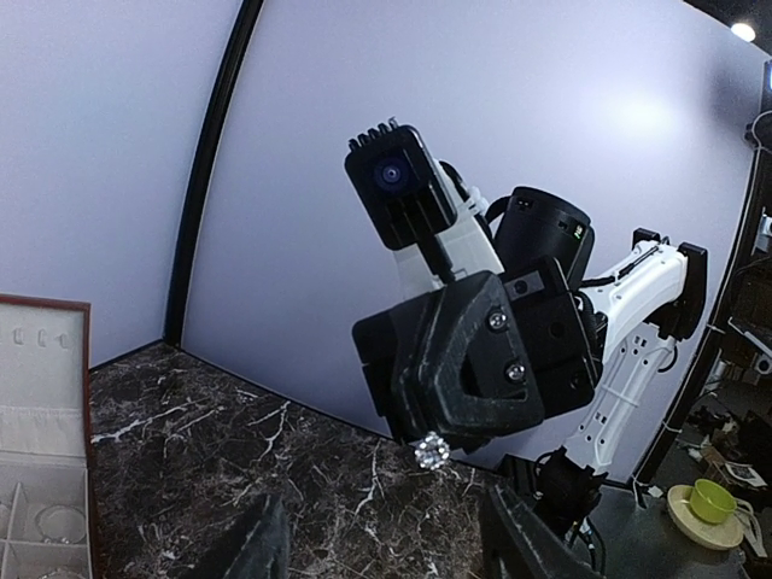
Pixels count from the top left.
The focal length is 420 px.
Input: Pushed sideways the short way to the frame's border, which border does the brown hinged box at [46, 506] hit, right or left?
Output: left
Input: To push the lid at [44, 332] toward the gripper, which side of it should your hand go on, right or left, as seen from the camera?
Output: left
Input: Gust hitting the lid on its outward-facing side: would it move right or left in the photo?
Output: right
Input: With the gripper at the image centre, which of its sides is more likely to bump the brown hinged box at [46, 506], left or right?
Output: left
